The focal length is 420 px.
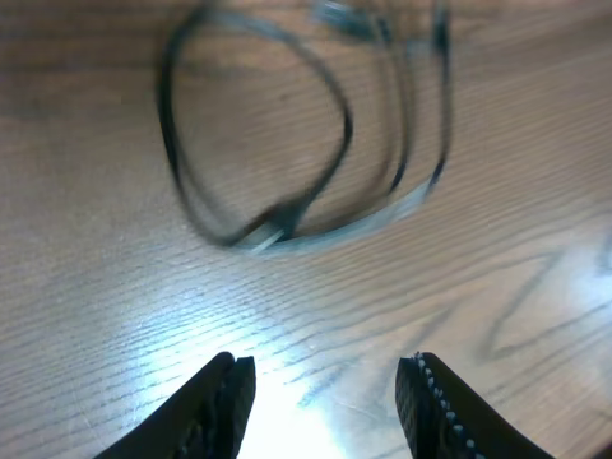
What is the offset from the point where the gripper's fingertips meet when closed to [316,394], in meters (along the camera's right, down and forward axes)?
(0.003, 0.068, 0.159)

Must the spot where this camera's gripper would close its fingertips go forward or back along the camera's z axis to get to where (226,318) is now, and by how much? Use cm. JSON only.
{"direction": "forward", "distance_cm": 13.8}

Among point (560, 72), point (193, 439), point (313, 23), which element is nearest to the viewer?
point (193, 439)

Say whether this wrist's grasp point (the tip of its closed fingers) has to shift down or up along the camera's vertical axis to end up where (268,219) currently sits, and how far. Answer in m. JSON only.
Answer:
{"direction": "up", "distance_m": 0.039}

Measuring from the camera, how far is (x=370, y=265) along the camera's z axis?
0.859ft

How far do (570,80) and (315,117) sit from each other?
220 mm

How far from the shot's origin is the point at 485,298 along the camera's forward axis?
0.30 metres

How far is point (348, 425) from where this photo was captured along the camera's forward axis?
263 mm

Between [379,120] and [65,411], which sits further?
[379,120]

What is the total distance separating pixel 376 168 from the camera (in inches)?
10.21

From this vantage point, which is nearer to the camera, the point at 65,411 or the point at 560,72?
the point at 65,411

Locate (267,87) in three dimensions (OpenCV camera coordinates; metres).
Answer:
(-0.021, -0.080, 0.233)

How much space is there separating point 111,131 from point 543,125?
29.6 cm

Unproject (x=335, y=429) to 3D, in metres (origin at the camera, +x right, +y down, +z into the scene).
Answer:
(0.019, 0.126, 0.260)

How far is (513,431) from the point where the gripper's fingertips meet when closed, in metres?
0.04

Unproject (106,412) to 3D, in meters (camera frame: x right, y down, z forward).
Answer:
(-0.102, 0.093, 0.215)

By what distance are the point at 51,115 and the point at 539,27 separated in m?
0.33

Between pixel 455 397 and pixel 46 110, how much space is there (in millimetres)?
213

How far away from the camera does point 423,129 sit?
26.9cm

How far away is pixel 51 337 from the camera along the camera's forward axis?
205 mm

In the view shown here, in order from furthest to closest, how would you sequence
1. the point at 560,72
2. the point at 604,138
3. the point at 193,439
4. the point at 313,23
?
the point at 604,138
the point at 560,72
the point at 313,23
the point at 193,439

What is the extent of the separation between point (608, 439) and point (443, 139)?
0.32 meters

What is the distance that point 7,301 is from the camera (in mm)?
198

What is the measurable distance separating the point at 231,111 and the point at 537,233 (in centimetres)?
24.4

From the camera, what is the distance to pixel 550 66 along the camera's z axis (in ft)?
1.00

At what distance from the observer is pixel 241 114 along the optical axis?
0.23 meters

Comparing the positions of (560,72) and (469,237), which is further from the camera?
(560,72)
